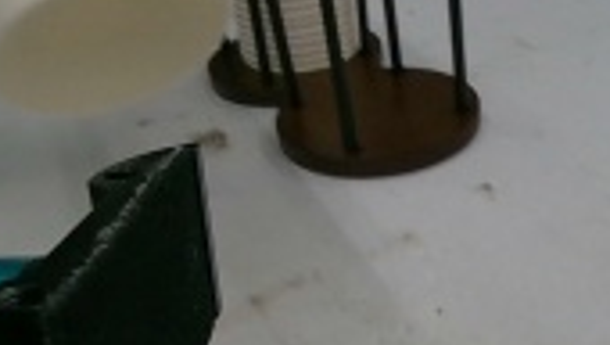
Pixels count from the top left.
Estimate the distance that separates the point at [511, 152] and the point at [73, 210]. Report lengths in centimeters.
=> That's roughly 21.1 centimeters.
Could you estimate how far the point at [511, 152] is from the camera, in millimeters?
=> It's roughly 376 millimeters from the lens.
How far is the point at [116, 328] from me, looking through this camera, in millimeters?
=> Roughly 82 millimeters from the viewpoint.
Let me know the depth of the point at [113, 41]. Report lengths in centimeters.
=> It's about 22.2 centimeters away.
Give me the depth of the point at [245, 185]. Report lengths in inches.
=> Looks like 15.2 inches.
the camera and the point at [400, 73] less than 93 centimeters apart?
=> yes
